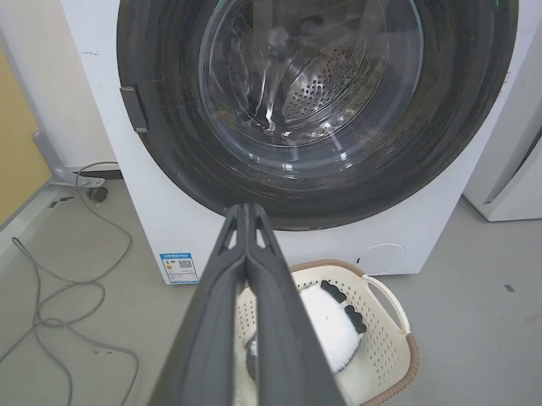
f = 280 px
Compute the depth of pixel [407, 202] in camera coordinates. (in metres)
Its depth is about 0.534 m.
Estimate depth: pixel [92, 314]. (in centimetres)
Approximately 63.7 cm.
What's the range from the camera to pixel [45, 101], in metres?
It's about 0.872 m away.
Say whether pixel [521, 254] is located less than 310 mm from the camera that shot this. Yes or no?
No
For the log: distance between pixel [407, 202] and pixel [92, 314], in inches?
Somewhere around 29.4 in.
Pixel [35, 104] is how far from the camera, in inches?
About 34.4 in from the camera.
